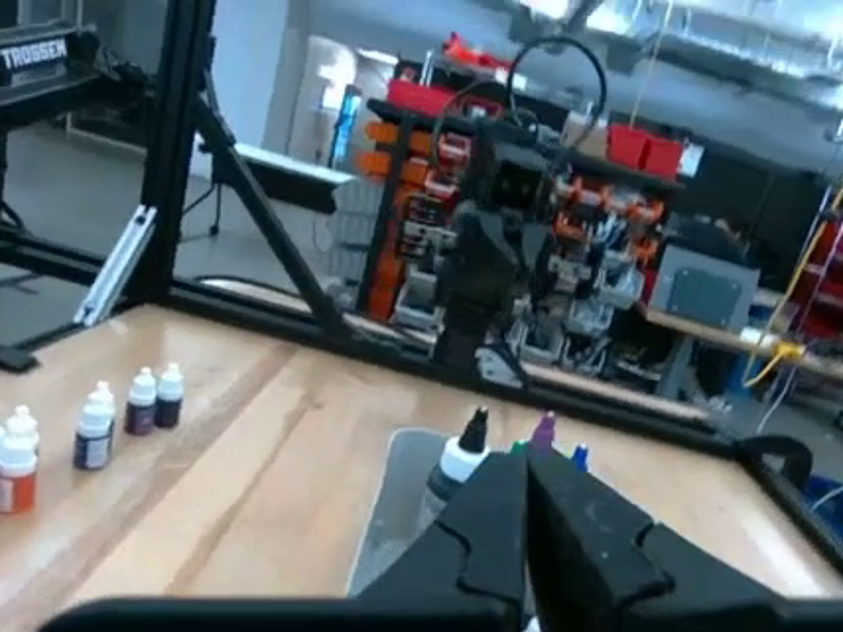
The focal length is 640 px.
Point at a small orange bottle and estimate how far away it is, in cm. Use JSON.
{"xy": [16, 459], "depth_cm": 34.3}
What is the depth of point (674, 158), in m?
2.23
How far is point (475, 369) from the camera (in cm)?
74.7
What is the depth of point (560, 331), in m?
2.31
